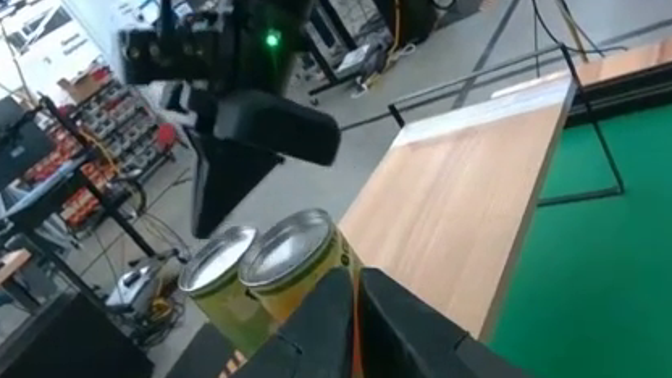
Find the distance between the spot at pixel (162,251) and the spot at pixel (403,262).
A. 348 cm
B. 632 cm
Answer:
A
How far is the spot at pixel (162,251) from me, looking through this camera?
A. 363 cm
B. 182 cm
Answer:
A
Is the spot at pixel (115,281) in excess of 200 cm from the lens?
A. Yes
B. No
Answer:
A
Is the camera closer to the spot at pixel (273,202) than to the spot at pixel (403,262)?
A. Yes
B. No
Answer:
B
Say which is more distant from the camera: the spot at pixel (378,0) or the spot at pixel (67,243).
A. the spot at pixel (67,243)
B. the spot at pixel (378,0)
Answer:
B
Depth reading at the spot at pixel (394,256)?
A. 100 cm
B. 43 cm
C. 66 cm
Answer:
B
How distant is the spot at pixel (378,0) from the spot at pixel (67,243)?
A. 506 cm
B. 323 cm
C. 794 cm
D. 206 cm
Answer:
B
